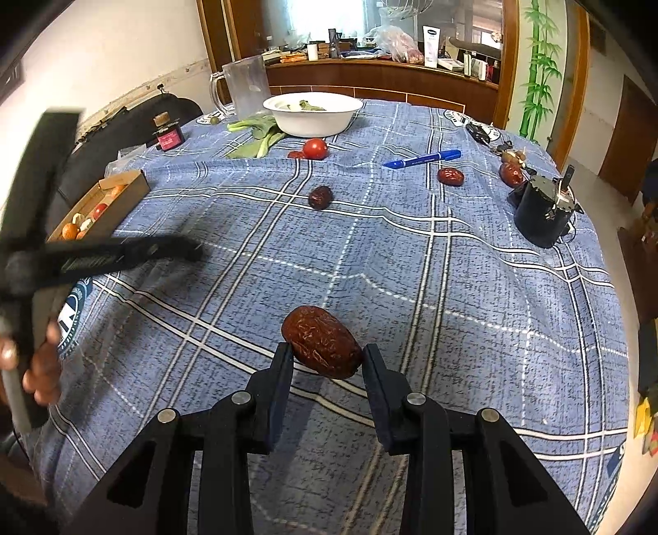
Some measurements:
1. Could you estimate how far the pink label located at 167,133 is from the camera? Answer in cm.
Around 39.1 centimetres
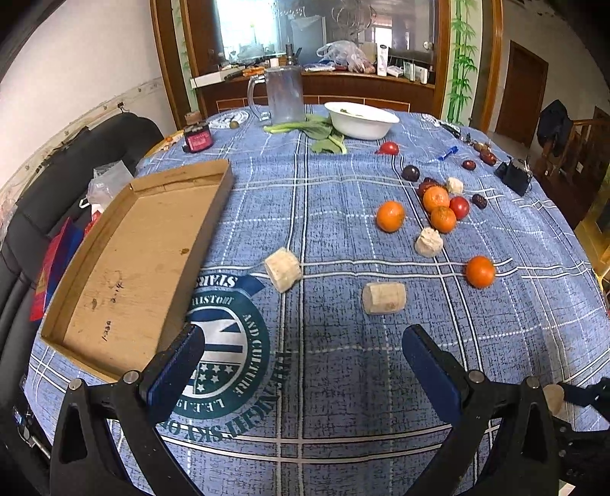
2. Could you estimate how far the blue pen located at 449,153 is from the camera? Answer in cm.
Around 37.9 centimetres
